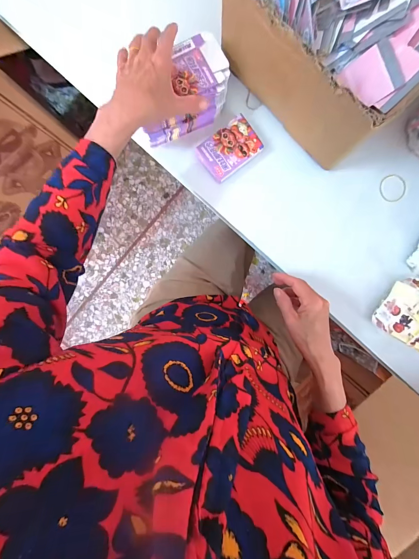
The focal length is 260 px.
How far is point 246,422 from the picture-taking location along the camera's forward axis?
27.0 centimetres

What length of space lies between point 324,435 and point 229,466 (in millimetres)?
222

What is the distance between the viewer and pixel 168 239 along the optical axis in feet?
3.613

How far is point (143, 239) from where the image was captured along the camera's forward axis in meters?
1.109

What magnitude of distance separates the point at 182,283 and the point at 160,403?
33.6 centimetres

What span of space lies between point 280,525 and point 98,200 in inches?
14.31

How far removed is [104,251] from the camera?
110.5cm

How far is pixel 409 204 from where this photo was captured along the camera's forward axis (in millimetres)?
447

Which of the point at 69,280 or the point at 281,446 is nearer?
the point at 281,446

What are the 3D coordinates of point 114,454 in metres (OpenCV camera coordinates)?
(-0.065, 0.120, 0.180)

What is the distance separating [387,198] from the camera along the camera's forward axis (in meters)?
0.450

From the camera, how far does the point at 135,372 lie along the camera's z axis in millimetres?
227

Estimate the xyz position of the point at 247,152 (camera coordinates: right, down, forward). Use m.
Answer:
(0.062, -0.204, 0.425)

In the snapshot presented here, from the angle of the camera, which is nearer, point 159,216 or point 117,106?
point 117,106

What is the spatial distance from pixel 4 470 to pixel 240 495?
6.53 inches

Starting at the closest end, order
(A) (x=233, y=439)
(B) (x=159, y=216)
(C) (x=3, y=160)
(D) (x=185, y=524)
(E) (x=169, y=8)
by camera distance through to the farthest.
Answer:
(D) (x=185, y=524)
(A) (x=233, y=439)
(E) (x=169, y=8)
(C) (x=3, y=160)
(B) (x=159, y=216)

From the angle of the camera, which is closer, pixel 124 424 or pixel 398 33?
pixel 124 424

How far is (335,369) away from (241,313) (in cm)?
18.5

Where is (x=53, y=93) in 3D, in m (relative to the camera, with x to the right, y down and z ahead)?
(-0.631, -0.752, 1.069)

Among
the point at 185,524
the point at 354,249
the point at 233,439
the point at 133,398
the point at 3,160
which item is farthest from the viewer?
the point at 3,160

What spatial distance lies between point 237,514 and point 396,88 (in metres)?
0.471

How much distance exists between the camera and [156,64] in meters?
0.320

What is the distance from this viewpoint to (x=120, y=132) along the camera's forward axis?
0.307m
